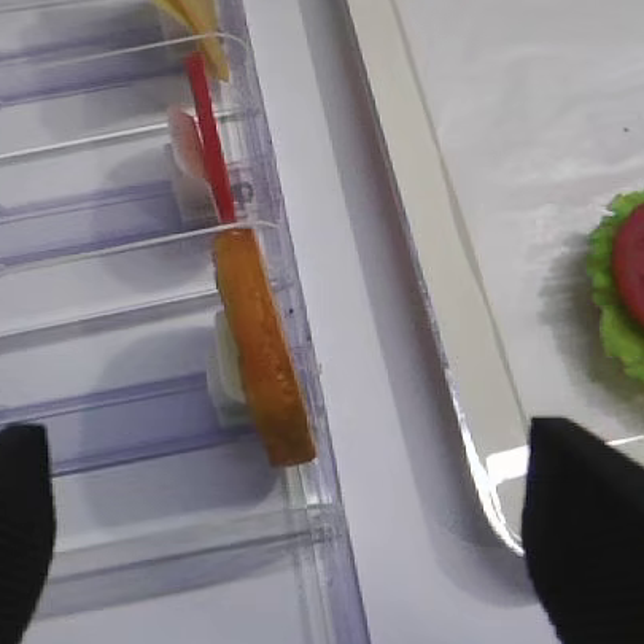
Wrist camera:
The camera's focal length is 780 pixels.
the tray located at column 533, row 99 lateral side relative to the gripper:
Right
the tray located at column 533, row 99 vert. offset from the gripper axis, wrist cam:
Up 15mm
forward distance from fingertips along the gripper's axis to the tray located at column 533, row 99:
323mm
